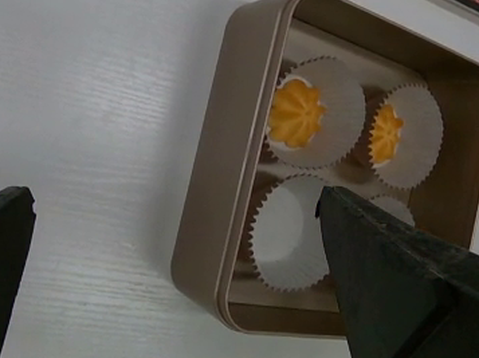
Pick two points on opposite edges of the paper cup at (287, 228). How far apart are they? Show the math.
Real span ≈ 6.6 cm
Opposite edges: (286, 180), (290, 290)
Span in the image = √((290 − 286)² + (290 − 180)²) = 110 px
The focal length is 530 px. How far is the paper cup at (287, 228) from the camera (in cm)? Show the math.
Distance from the camera = focal length × real span / span in the image = 530 × 6.6 / 110 = 31.8 cm
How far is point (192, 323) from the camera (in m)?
0.32
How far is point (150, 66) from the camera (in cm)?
29.2
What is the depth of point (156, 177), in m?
0.30
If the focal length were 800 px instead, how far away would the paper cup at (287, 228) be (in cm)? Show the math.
Distance from the camera = focal length × real span / span in the image = 800 × 6.6 / 110 = 48.0 cm
